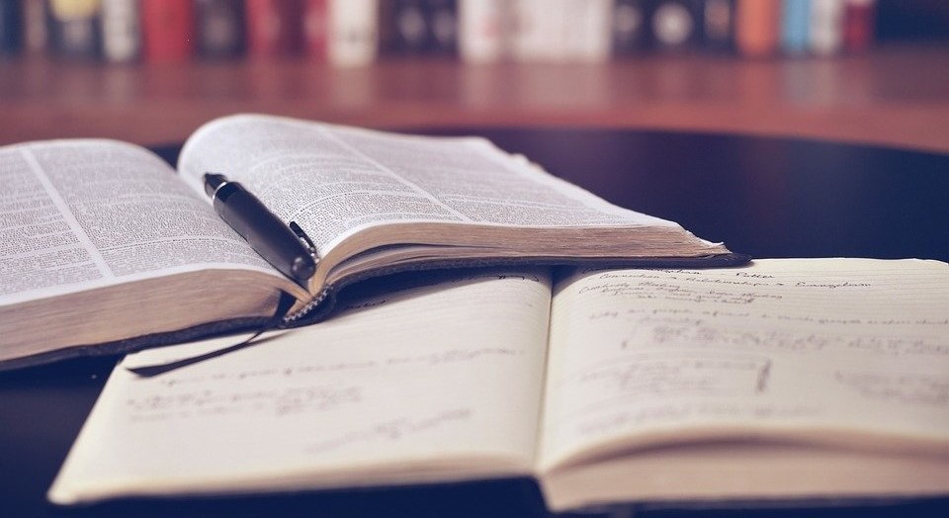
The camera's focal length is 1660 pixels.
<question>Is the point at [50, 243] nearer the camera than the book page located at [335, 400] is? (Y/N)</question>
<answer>N</answer>
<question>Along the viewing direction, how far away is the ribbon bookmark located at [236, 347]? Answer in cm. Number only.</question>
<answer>52.0</answer>
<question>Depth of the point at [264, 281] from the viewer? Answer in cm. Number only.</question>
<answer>54.0</answer>
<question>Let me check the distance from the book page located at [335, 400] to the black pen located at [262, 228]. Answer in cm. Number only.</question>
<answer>10.7</answer>
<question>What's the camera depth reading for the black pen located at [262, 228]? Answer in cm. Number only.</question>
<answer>56.3</answer>
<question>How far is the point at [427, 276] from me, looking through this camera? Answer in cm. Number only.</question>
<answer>56.9</answer>
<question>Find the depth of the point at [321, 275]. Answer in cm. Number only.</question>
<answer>54.4</answer>
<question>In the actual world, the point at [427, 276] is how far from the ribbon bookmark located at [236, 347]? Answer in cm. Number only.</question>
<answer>7.9</answer>
